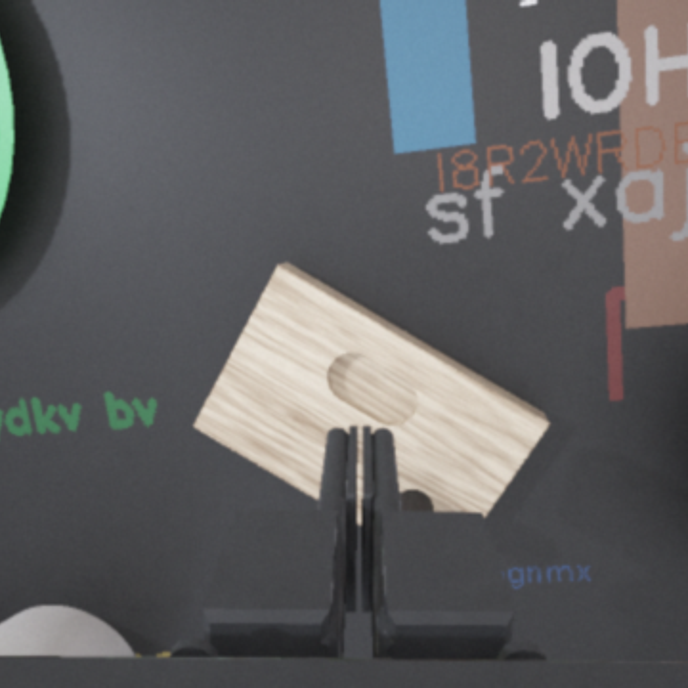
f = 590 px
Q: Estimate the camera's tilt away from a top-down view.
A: 14 deg
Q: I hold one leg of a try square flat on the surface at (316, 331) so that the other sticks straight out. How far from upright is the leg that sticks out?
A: 0 deg
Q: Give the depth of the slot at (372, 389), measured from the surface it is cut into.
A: 5 mm
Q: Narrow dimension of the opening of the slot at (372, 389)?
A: 15 mm
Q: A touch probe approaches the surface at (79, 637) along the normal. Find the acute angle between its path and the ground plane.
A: 10 deg
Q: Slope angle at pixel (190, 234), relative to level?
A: 0 deg
